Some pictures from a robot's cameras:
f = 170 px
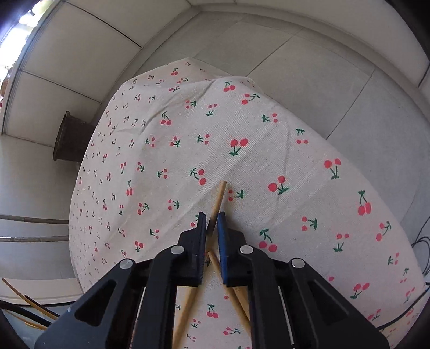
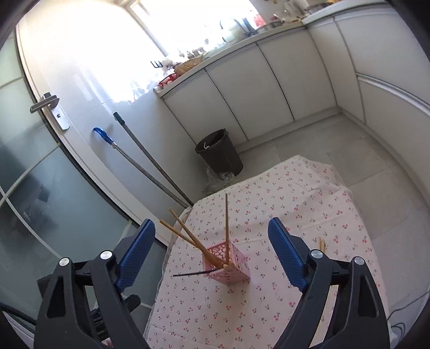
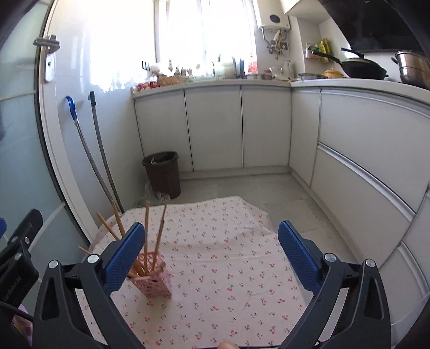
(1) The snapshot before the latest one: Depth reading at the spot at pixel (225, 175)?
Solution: 111.4 centimeters
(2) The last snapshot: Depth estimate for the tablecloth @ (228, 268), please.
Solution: 38.0 centimeters
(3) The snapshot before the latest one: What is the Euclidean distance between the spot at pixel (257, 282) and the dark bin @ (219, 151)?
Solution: 84.1 centimeters
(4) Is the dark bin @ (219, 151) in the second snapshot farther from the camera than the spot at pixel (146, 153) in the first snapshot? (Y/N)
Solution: Y
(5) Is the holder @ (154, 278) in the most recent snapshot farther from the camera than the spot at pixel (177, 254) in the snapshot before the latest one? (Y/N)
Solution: N
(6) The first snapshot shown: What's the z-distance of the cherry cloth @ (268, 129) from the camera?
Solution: 11.8 centimeters
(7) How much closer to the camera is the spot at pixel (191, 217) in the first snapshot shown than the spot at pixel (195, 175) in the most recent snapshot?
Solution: 123.2 centimeters
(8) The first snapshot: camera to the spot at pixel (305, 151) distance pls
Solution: 10.2 centimeters
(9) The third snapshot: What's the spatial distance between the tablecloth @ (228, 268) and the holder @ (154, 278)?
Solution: 19.5 centimeters
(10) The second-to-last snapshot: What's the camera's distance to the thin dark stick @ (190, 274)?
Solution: 42.7 centimeters
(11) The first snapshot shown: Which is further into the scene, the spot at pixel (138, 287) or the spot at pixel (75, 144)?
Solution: the spot at pixel (75, 144)
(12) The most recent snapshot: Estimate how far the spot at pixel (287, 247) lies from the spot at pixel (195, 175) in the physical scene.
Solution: 129.2 centimeters
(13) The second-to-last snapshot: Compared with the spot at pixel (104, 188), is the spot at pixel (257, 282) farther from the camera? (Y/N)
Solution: N
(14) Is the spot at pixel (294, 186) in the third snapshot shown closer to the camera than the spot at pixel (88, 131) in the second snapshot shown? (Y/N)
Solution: N
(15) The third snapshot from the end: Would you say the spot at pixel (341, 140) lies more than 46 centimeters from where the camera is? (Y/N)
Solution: N
